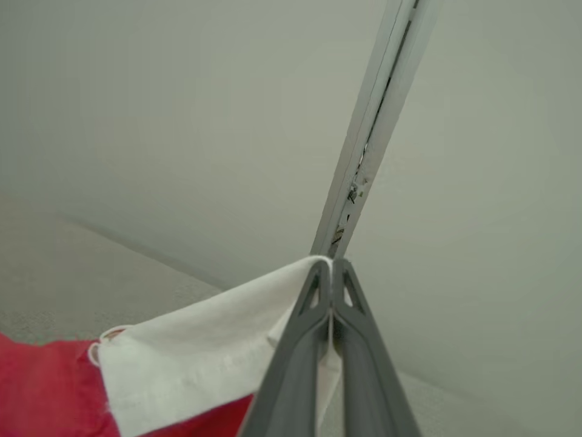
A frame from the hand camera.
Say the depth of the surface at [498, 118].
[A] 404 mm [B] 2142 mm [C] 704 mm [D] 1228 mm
A
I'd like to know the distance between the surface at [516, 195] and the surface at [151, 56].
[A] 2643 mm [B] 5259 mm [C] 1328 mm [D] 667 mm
D
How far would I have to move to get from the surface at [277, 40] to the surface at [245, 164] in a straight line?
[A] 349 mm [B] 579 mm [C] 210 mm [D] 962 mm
C
